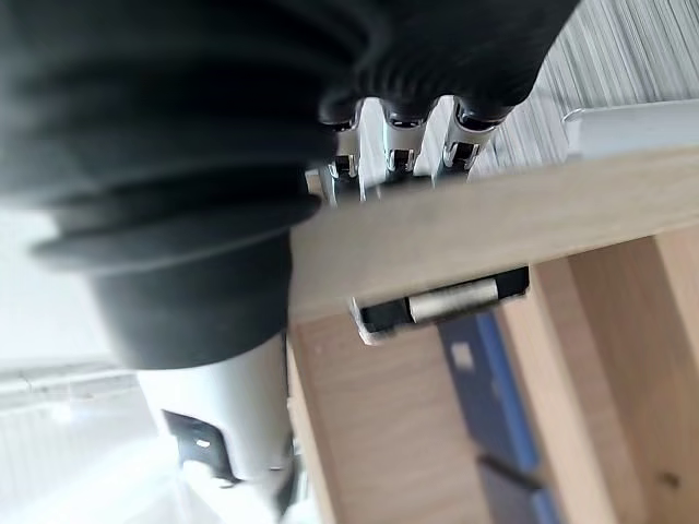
In this image, the depth of pixel <407, 292> is roughly 0.139 m.
Looking through the camera, pixel <483, 236> is about 0.126 m away.
From the viewpoint of this photo, pixel <532, 84> is 0.102 m away.
The depth of pixel <303, 48> is 0.062 m.
Pixel <532, 84> and pixel <407, 292> are 0.078 m apart.
From the lens, pixel <394, 139> is about 0.151 m away.
Pixel <293, 269> appears at a camera distance of 0.096 m.
Measured point to point, pixel <303, 48> and pixel <394, 139> are 0.097 m apart.
